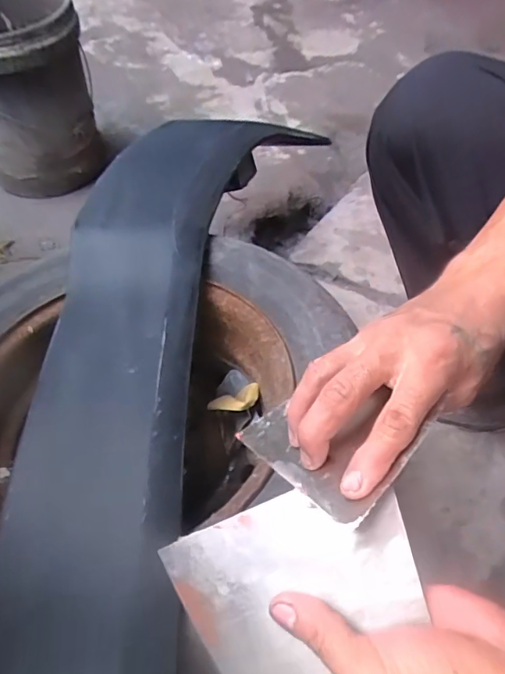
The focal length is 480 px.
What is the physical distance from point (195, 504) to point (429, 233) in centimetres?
42.0

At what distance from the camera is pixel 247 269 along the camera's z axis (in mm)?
657

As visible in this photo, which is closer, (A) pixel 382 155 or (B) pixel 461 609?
(B) pixel 461 609

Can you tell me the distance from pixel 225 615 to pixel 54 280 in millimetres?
544

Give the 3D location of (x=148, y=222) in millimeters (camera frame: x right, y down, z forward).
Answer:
(-140, -149, 680)

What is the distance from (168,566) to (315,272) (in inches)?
27.14

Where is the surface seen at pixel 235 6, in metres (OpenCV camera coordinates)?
(-0.049, -0.946, 1.560)

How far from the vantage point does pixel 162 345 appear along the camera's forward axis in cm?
56.1

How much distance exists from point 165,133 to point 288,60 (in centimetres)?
74.4

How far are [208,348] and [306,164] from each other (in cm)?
60.5

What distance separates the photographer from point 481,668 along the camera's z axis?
193mm

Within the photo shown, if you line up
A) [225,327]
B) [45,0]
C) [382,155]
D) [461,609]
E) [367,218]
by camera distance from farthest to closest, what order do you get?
1. [45,0]
2. [367,218]
3. [225,327]
4. [382,155]
5. [461,609]

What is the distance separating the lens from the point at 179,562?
276 millimetres

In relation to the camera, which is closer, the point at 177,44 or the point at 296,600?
the point at 296,600

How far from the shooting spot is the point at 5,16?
111.1cm

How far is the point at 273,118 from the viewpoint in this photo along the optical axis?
4.261ft

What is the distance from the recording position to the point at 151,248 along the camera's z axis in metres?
0.649

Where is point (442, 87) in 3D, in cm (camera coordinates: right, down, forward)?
(15.6, -20.1, 42.6)

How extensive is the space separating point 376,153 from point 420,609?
374 mm

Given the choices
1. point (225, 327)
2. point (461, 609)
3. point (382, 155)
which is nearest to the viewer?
point (461, 609)

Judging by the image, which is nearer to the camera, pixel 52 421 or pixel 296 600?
pixel 296 600

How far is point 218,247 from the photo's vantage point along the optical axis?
682mm

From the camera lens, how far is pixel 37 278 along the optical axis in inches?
26.64
